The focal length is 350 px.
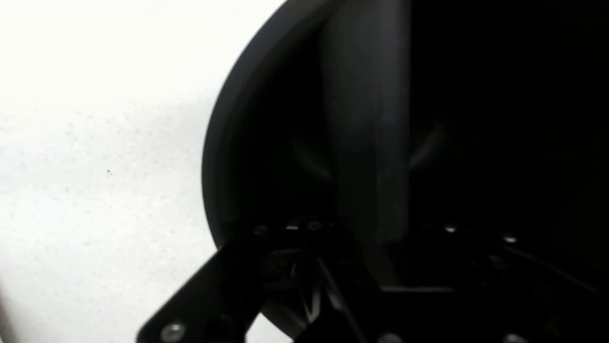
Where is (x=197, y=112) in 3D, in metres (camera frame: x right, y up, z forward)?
(-0.079, 0.044, 0.252)

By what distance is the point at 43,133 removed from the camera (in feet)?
0.832

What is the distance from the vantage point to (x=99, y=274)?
0.315 metres

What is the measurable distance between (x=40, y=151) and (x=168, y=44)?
0.130 m

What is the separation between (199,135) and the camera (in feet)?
0.854

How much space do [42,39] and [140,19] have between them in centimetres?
6.6

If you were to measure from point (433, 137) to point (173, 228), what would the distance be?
8.68 inches

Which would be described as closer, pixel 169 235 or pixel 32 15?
pixel 32 15

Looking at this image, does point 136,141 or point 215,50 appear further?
point 136,141

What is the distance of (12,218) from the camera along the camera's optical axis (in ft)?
0.932

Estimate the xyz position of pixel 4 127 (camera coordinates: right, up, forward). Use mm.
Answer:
(-216, 33, 250)

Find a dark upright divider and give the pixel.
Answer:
[368,119]

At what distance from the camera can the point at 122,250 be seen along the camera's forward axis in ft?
0.998

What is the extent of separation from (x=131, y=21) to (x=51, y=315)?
290 mm

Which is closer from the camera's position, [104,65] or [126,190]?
[104,65]

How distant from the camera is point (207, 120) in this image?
25.5cm

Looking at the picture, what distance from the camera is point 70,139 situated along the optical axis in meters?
0.257

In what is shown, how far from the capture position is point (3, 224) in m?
0.286
